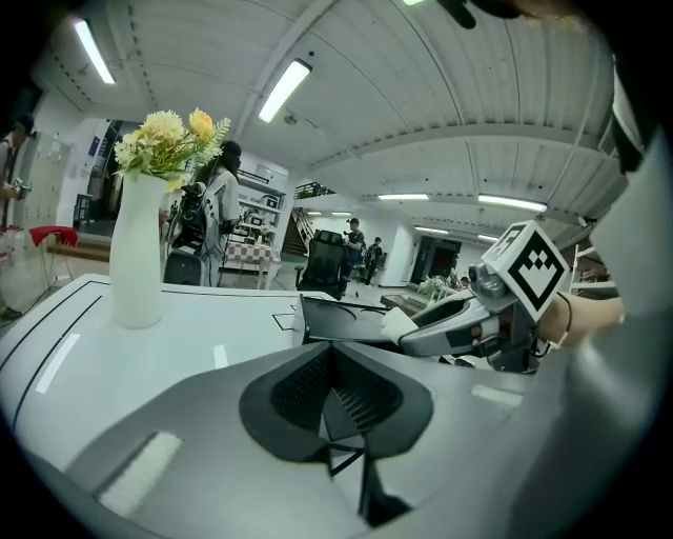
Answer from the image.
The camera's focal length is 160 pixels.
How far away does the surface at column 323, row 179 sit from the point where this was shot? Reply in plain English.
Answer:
It's 4.04 m away.
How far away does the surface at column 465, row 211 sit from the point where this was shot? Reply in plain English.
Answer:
It's 3.38 m away.
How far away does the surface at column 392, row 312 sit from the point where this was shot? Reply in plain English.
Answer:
It's 0.19 m away.
